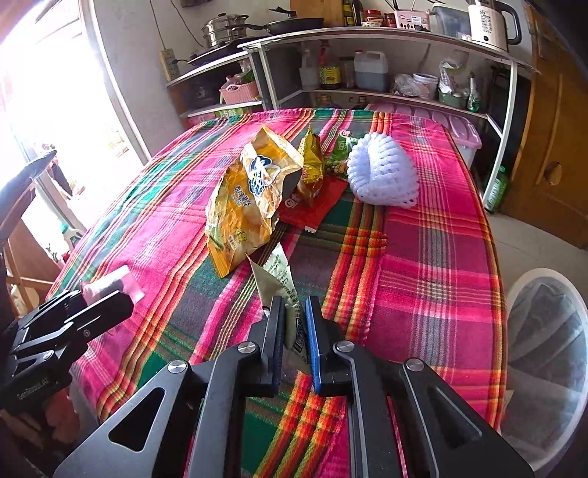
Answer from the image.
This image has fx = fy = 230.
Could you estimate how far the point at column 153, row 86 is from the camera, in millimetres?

approx. 893 mm

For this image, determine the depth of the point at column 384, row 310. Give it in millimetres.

approx. 133 mm

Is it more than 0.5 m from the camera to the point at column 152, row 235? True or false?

false

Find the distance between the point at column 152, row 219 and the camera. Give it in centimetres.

approx. 25.7 cm

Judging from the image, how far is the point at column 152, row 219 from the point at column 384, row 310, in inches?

approx. 11.2 in

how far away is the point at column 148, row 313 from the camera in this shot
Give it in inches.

approx. 6.5 in

